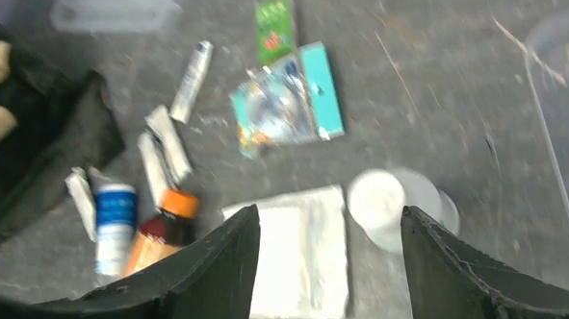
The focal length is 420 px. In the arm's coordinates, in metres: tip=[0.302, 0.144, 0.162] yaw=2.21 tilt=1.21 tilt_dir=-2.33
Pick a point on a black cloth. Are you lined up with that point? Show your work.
Black cloth: pixel (22, 125)
Spot straight below the gripper: (377, 232)
Error right in the picture ≈ -0.405 m
Error up in the picture ≈ 0.142 m
Picture right, in the arm's axes = (cos(yaw), sin(yaw)) = (cos(2.21), sin(2.21)) = (-0.597, 0.803)
Picture up, in the arm's axes = (-sin(yaw), cos(yaw)) = (-0.803, -0.597)
Move = error right × picture right + error up × picture up = -0.405 × (-0.597, 0.803) + 0.142 × (-0.803, -0.597) = (0.128, -0.410) m
New position = tip + move = (0.302, 0.144) + (0.128, -0.410) = (0.430, -0.266) m
Distance to move = √(0.128² + (-0.410)²) = 0.430 m
Lined up (within 0.02 m)? 0.430 ≥ 0.02, so no
